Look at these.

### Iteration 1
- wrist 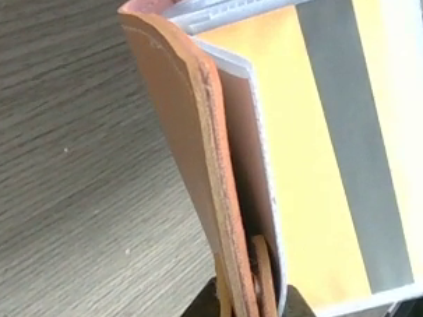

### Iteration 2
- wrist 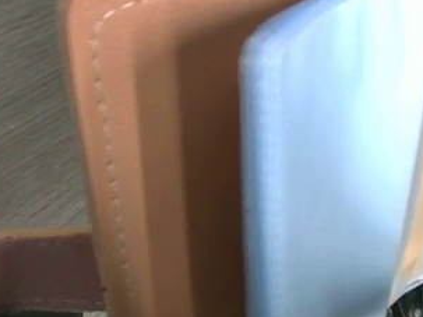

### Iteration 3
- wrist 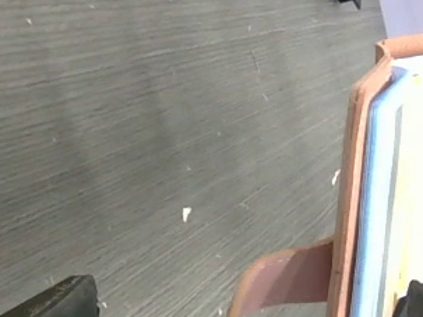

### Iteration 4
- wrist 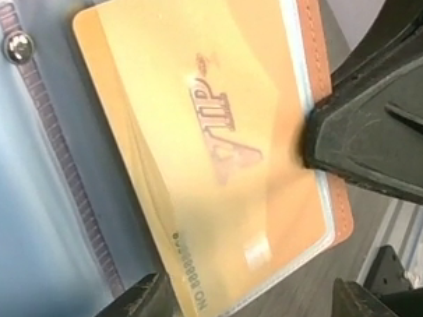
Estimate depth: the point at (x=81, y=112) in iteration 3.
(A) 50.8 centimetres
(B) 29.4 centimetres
B

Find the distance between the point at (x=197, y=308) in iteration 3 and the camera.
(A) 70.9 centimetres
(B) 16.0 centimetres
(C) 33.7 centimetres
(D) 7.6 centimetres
C

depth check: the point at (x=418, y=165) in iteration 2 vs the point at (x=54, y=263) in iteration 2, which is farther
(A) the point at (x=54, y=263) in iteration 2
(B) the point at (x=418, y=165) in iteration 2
B

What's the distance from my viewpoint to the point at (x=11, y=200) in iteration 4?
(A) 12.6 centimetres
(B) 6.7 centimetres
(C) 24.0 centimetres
A

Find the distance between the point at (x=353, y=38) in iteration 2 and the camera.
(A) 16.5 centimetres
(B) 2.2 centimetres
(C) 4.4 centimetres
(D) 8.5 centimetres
D

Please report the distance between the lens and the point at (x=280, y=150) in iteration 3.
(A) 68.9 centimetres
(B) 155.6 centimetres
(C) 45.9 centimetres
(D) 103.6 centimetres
C

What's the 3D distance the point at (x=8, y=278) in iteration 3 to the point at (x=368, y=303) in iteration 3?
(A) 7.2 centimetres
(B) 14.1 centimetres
B

